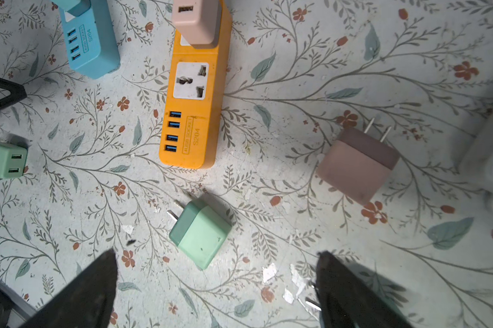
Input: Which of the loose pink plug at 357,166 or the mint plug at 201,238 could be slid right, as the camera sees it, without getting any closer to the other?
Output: The loose pink plug
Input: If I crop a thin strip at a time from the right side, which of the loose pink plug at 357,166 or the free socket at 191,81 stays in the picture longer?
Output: The free socket
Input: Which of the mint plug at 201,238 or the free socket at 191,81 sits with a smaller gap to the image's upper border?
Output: The free socket
